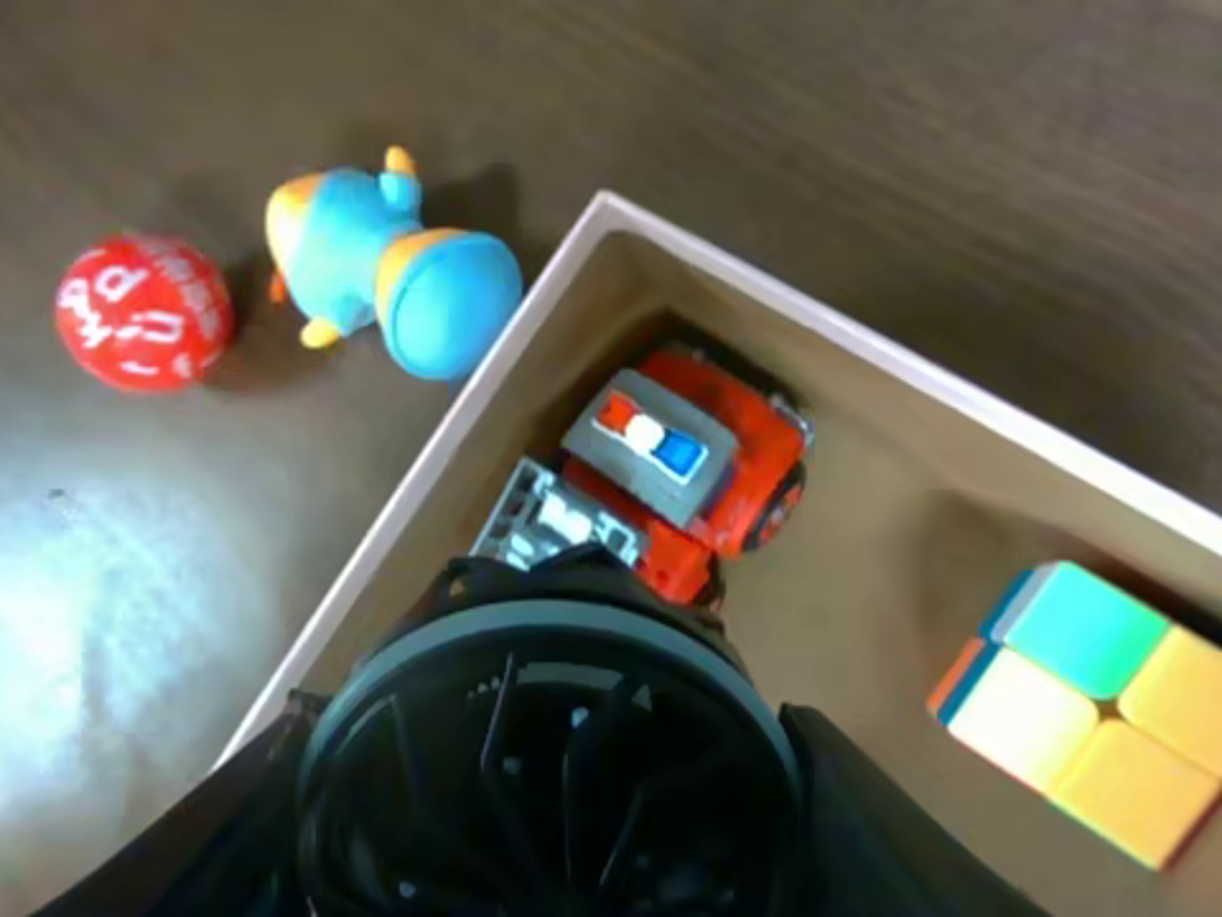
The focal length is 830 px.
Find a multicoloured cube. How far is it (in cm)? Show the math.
Position in the image: (1116, 711)
Endpoints: (1046, 795), (1165, 618)
Apparent span = √((1165 - 1046)² + (795 - 618)²) = 213 px
Actual span ≈ 4.9 cm
Distance from the camera = focal length · actual span / apparent span = 830 · 4.9 / 213 = 19.1 cm
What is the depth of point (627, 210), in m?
0.198
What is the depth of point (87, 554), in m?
0.372
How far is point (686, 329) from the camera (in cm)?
26.7
